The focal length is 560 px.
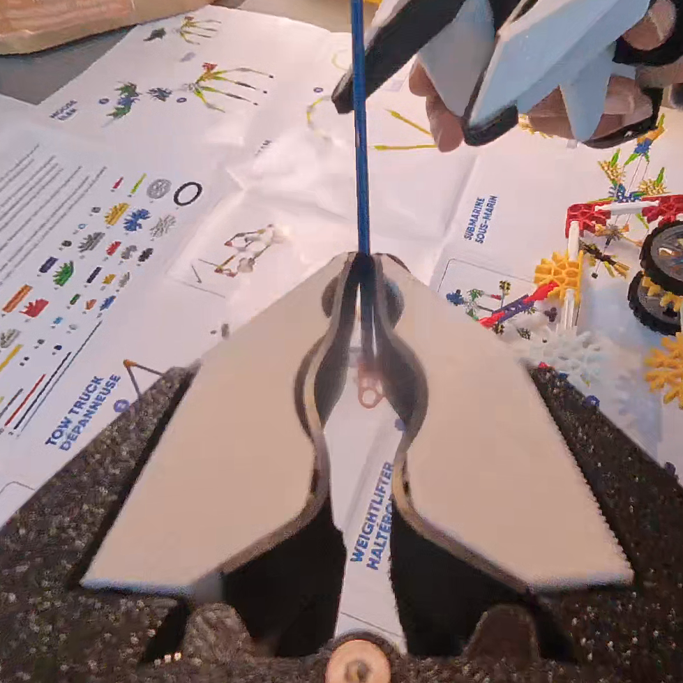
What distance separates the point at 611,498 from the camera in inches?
2.86

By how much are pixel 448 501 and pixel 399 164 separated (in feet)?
1.020

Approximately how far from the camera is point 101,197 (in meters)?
0.338

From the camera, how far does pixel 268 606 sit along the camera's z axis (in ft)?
0.233

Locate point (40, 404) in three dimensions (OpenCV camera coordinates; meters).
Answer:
(-0.135, 0.028, 0.266)

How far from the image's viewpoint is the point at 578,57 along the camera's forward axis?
0.143 metres

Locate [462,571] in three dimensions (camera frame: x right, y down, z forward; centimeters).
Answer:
(1.5, 2.7, 6.8)

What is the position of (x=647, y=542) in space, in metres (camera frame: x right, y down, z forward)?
(0.037, 0.024, 0.067)

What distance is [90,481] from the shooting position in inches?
3.09

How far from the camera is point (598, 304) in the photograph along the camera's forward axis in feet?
0.963

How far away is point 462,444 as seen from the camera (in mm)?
81

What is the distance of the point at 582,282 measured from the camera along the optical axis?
11.86 inches

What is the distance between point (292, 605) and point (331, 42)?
438 mm

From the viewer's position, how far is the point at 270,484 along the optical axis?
77 millimetres
